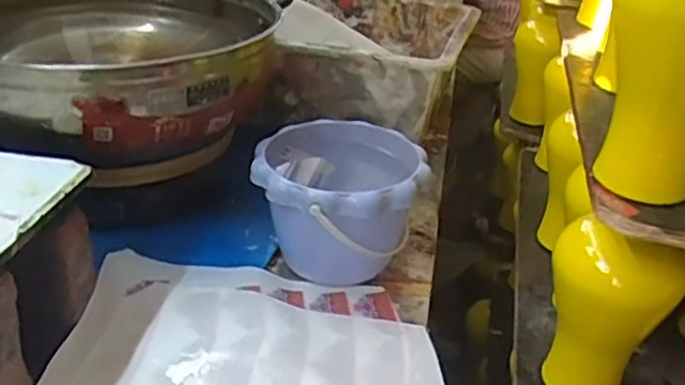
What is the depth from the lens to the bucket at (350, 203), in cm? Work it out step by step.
Edge pixels: (249, 174), (431, 174)
Physical span across the line of sight ≈ 17.5 cm
Apparent span = 431 - 249 = 182 px
Focal length ≈ 680 px
Distance from the camera = focal length · physical span / apparent span = 680 · 17.5 / 182 = 65.4 cm
